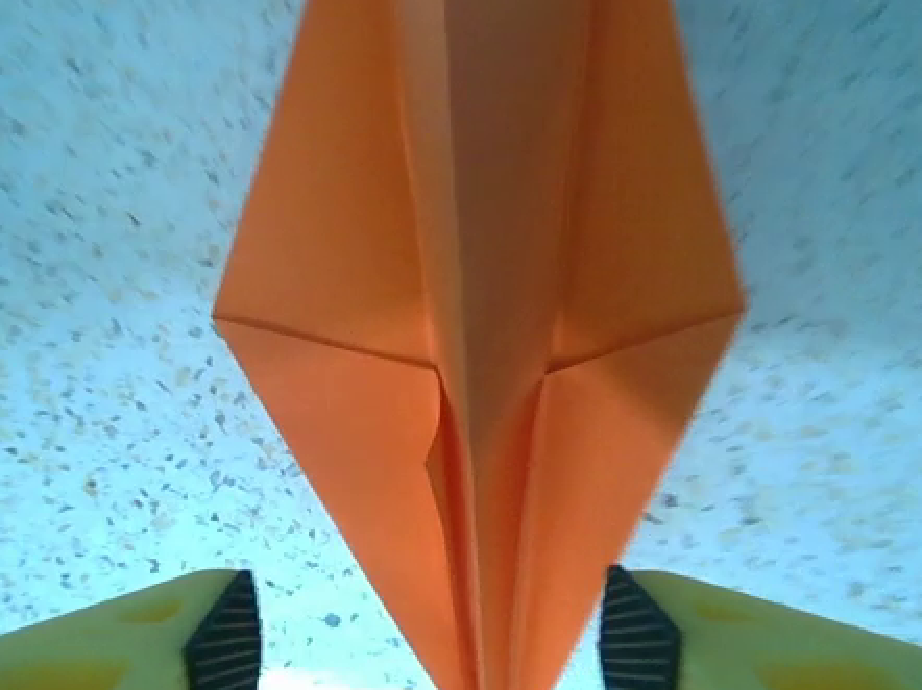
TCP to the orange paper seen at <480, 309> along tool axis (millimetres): 72
